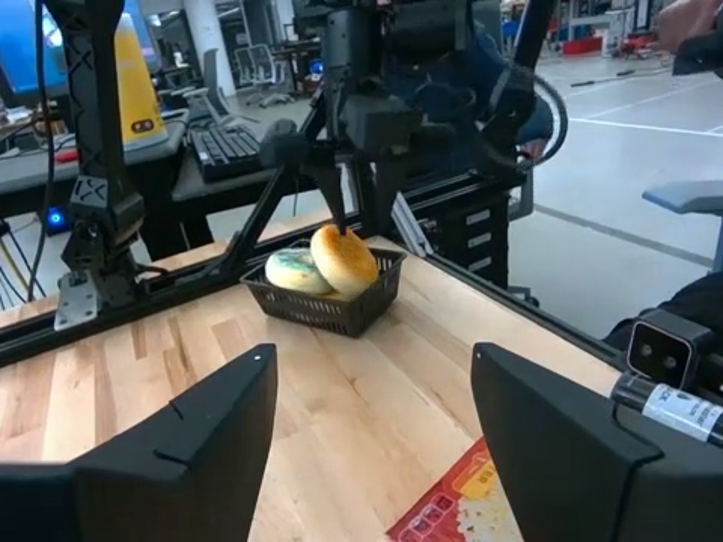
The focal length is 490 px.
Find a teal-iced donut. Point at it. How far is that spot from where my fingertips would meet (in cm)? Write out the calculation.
Where the fingertips would meet: at (378, 360), depth ≈ 11.0 cm
Teal-iced donut: at (294, 271), depth ≈ 49.9 cm
Ahead = object depth − fingertip depth = 49.9 − 11.0 = 38.9 cm
Right of the fingertips ≈ -4.9 cm
Down from the fingertips ≈ -2.3 cm
Total distance = √(ahead² + right² + down²) = √(38.9² + (-4.9)² + (-2.3)²) = 39.3 cm
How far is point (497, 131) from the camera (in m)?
0.760
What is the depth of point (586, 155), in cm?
361.1
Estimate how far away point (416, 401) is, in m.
0.400
